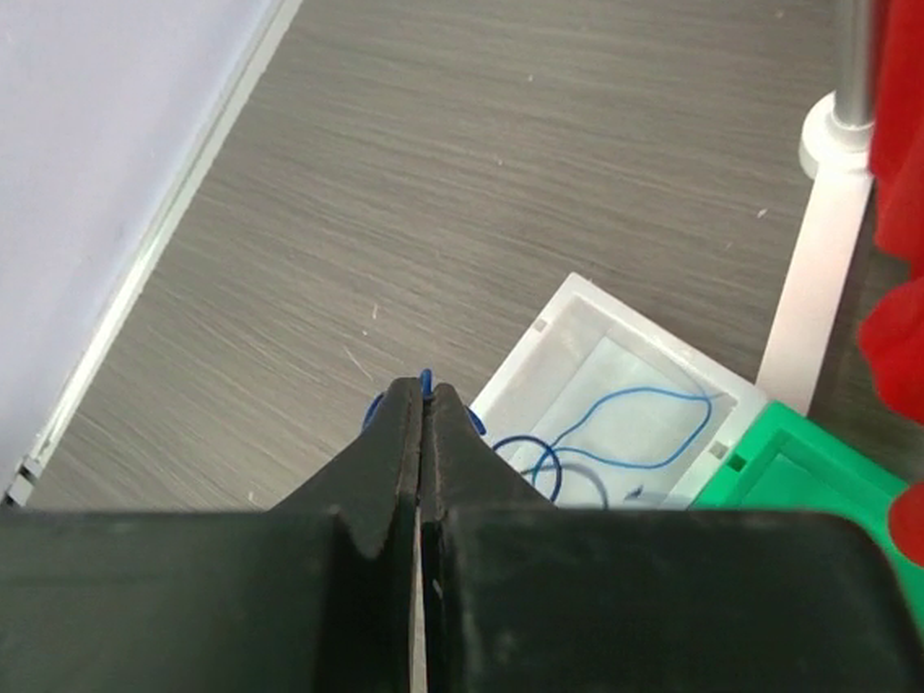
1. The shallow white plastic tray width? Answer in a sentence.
The real-world width of the shallow white plastic tray is close to 118 millimeters.
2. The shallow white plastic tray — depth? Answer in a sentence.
The picture puts the shallow white plastic tray at a depth of 448 millimeters.
